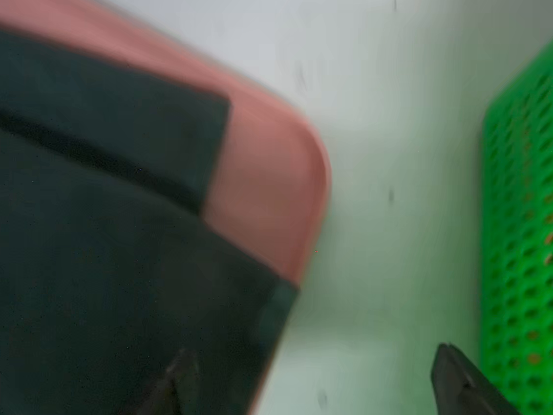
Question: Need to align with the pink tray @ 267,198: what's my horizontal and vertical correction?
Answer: Needs 2.2 cm to the left and 1.2 cm up to point at the pink tray @ 267,198.

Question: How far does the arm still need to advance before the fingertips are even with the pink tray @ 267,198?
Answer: I'd say 6.6 cm.

